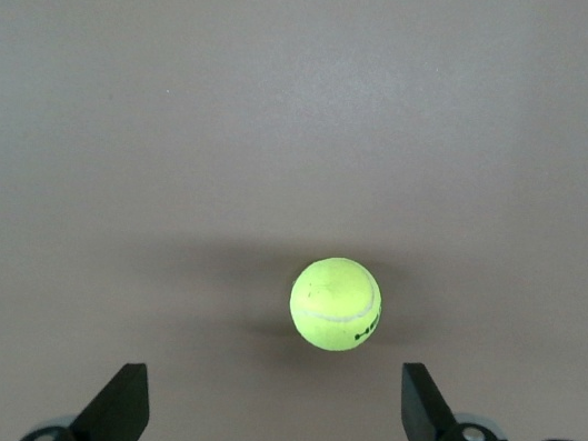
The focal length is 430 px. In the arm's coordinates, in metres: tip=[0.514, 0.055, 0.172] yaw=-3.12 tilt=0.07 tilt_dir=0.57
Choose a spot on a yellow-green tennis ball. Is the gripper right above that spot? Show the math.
Yellow-green tennis ball: pixel (336, 298)
Spot straight below the gripper: (301, 269)
Gap right in the image: about 0.024 m
Gap up in the image: about -0.014 m
Image right, in the arm's axes = (cos(yaw), sin(yaw)) = (cos(-3.12), sin(-3.12)) = (-1.000, -0.022)
Image up, in the arm's axes = (-sin(yaw), cos(yaw)) = (0.022, -1.000)
Move = gap right * image right + gap up * image up = 0.024 * (-1.000, -0.022) + (-0.014) * (0.022, -1.000) = (-0.024, 0.013) m
Target = tip + move = (0.514, 0.055) + (-0.024, 0.013) = (0.490, 0.068) m
Distance to move = sqrt((-0.024)^2 + 0.013^2) = 0.027 m
Lined up (within 0.02 m)? 0.027 >= 0.02, so no
